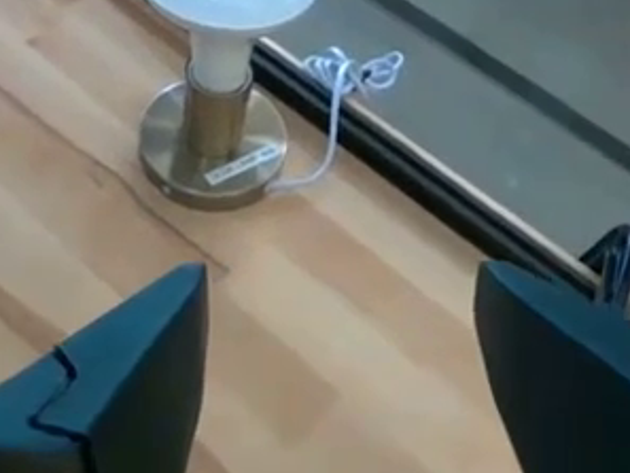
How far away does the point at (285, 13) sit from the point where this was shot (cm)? 31.3 cm
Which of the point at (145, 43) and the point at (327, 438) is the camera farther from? The point at (145, 43)
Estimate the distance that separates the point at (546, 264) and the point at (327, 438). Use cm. 18.2 cm
